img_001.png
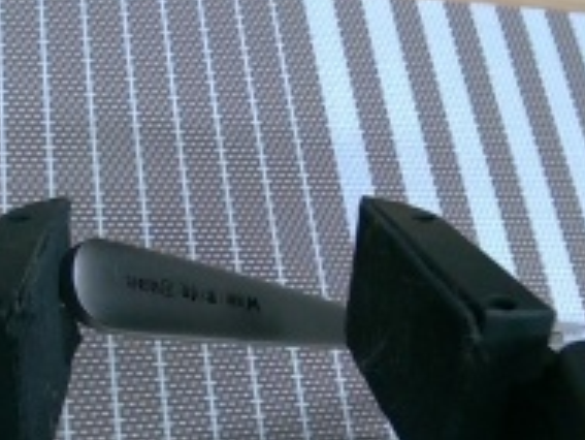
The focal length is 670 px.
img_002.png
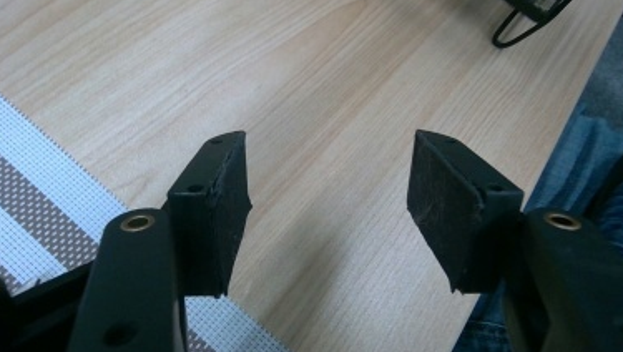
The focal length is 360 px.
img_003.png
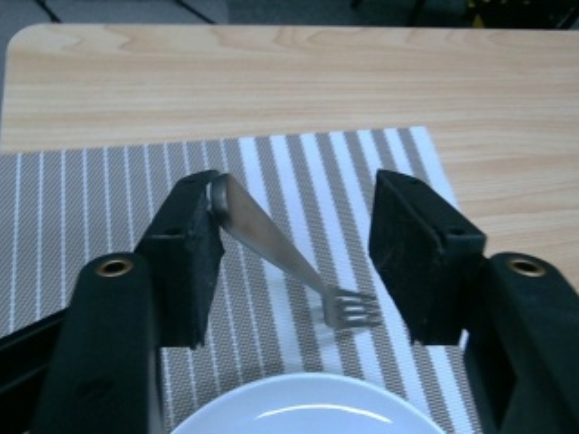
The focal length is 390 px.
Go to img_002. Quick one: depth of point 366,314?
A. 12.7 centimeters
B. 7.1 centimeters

A. 12.7 centimeters

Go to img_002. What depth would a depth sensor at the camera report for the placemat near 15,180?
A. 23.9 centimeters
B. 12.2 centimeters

B. 12.2 centimeters

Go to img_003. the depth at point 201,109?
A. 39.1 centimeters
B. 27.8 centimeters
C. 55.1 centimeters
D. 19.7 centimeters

B. 27.8 centimeters

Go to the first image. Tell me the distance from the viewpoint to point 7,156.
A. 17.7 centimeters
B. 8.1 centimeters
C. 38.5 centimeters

A. 17.7 centimeters

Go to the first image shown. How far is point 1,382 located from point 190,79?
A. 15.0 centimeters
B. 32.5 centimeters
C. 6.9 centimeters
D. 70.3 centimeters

A. 15.0 centimeters

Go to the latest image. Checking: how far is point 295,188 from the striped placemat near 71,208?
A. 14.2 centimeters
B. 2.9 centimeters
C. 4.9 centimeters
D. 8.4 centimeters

A. 14.2 centimeters

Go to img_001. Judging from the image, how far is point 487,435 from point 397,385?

1.7 centimeters

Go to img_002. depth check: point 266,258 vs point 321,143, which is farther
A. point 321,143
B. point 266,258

A. point 321,143

